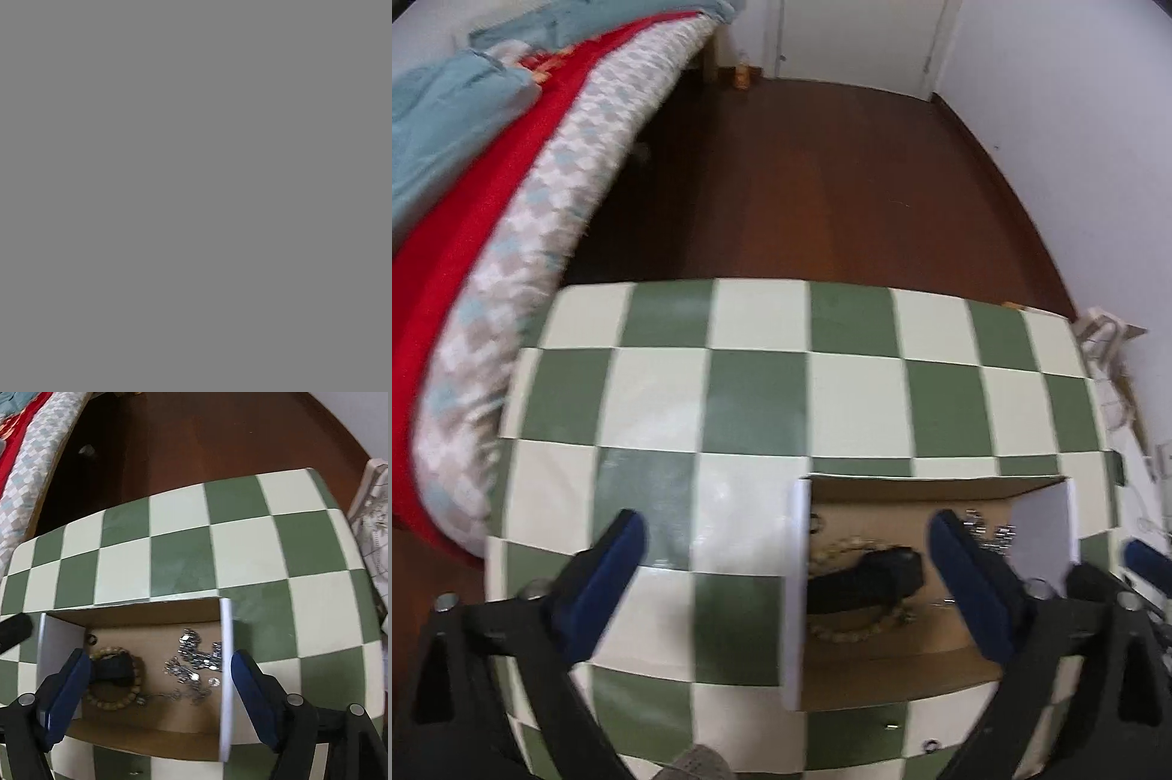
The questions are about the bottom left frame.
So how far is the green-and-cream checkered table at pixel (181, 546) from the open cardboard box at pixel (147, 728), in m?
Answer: 0.205 m.
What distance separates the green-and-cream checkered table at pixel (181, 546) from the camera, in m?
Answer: 0.267 m.
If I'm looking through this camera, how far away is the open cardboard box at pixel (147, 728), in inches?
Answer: 8.1 in.
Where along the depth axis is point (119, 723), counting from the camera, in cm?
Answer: 21.3 cm.
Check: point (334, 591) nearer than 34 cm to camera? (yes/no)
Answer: Yes.
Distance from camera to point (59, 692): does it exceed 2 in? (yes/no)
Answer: Yes.
